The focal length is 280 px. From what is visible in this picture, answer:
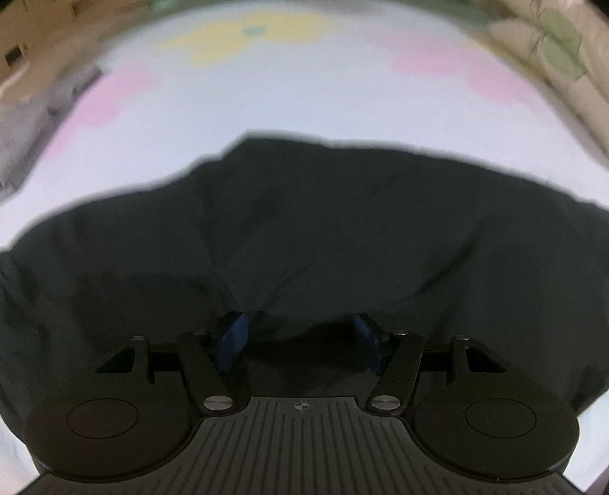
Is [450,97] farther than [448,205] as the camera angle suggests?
Yes

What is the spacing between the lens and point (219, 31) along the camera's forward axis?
382 mm

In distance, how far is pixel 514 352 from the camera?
125 mm

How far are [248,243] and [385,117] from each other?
19.8 cm

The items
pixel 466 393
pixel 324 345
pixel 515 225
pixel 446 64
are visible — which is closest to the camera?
pixel 466 393

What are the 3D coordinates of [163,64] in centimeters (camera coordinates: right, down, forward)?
(-22.9, -30.1, 32.7)

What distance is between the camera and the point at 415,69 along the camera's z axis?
12.21 inches

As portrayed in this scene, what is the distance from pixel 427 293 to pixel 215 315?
0.116 metres

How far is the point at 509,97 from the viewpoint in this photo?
30.2 cm

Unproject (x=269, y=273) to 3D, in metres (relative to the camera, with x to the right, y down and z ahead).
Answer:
(-0.021, 0.010, 0.151)

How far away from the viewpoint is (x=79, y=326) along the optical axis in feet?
0.431

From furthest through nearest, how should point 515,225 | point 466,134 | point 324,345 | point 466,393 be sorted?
point 466,134 > point 515,225 > point 324,345 > point 466,393

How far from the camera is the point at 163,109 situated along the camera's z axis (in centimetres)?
26.3

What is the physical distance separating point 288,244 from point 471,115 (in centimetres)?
28.4

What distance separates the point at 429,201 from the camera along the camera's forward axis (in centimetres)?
16.6

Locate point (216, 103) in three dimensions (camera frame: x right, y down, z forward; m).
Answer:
(-0.099, -0.164, 0.263)

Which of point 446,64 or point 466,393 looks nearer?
point 466,393

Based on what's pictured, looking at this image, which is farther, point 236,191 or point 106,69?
point 106,69

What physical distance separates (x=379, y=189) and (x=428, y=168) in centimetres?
4.5

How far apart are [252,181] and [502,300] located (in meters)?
0.172

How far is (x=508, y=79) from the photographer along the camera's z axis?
0.333 meters

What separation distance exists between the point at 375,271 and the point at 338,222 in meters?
0.035

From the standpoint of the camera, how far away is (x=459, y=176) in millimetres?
177
